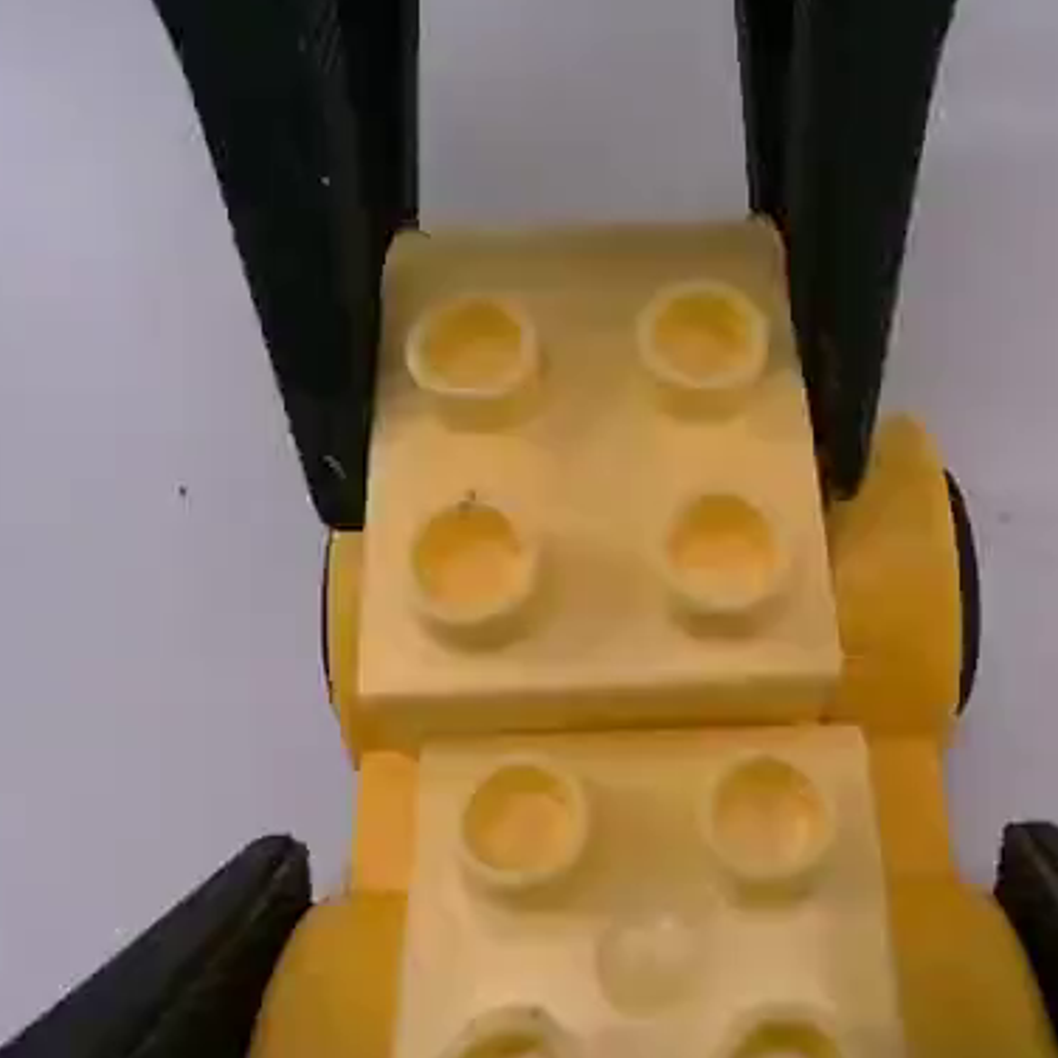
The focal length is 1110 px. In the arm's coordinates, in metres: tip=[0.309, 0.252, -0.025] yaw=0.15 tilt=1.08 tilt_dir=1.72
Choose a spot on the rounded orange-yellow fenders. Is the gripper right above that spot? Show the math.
Rounded orange-yellow fenders: pixel (324, 1028)
Going straight down, the gripper lands at: (667, 895)
Offset right in the picture ≈ -0.023 m
Offset up in the picture ≈ -0.014 m
Picture right, in the arm's axes = (cos(yaw), sin(yaw)) = (cos(0.15), sin(0.15)) = (0.989, 0.149)
Picture up, in the arm's axes = (-sin(yaw), cos(yaw)) = (-0.149, 0.989)
Move = offset right × picture right + offset up × picture up = -0.023 × (0.989, 0.149) + (-0.014) × (-0.149, 0.989) = (-0.021, -0.017) m
New position = tip + move = (0.309, 0.252) + (-0.021, -0.017) = (0.288, 0.235) m
Distance to move = √((-0.021)² + (-0.017)²) = 0.027 m
Lined up (within 0.02 m)? 0.027 ≥ 0.02, so no
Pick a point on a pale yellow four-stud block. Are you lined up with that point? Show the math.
Pale yellow four-stud block: pixel (603, 471)
Going straight down, the gripper lands at: (667, 895)
Offset right in the picture ≈ -0.005 m
Offset up in the picture ≈ 0.021 m
Picture right, in the arm's axes = (cos(yaw), sin(yaw)) = (cos(0.15), sin(0.15)) = (0.989, 0.149)
Picture up, in the arm's axes = (-sin(yaw), cos(yaw)) = (-0.149, 0.989)
Move = offset right × picture right + offset up × picture up = -0.005 × (0.989, 0.149) + 0.021 × (-0.149, 0.989) = (-0.008, 0.020) m
New position = tip + move = (0.309, 0.252) + (-0.008, 0.020) = (0.301, 0.272) m
Distance to move = √((-0.008)² + 0.020²) = 0.022 m
Lined up (within 0.02 m)? 0.022 ≥ 0.02, so no
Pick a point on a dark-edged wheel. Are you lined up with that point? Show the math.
Dark-edged wheel: pixel (966, 595)
Going straight down, the gripper lands at: (667, 895)
Offset right in the picture ≈ 0.028 m
Offset up in the picture ≈ 0.025 m
Picture right, in the arm's axes = (cos(yaw), sin(yaw)) = (cos(0.15), sin(0.15)) = (0.989, 0.149)
Picture up, in the arm's axes = (-sin(yaw), cos(yaw)) = (-0.149, 0.989)
Move = offset right × picture right + offset up × picture up = 0.028 × (0.989, 0.149) + 0.025 × (-0.149, 0.989) = (0.024, 0.029) m
New position = tip + move = (0.309, 0.252) + (0.024, 0.029) = (0.333, 0.281) m
Distance to move = √(0.024² + 0.029²) = 0.038 m
Lined up (within 0.02 m)? 0.038 ≥ 0.02, so no
